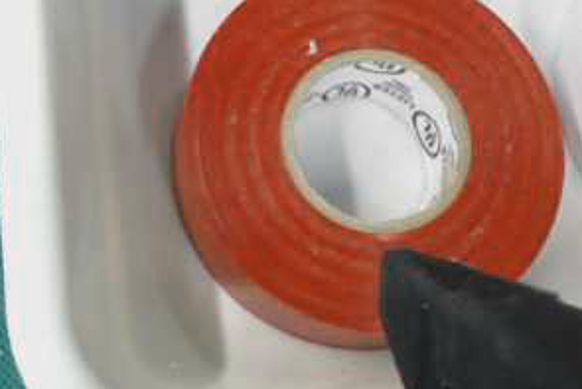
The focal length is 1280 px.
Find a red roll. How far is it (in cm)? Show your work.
Pixel: (291, 257)
Edges: (191, 234), (532, 59)
Apparent size = sqrt((532 - 191)^2 + (234 - 59)^2) = 383 px
Actual size ≈ 7.5 cm
Distance = focal length * actual size / apparent size = 1280 * 7.5 / 383 = 25.1 cm
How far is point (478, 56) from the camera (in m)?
0.25
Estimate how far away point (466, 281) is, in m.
0.13
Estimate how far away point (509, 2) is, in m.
0.27
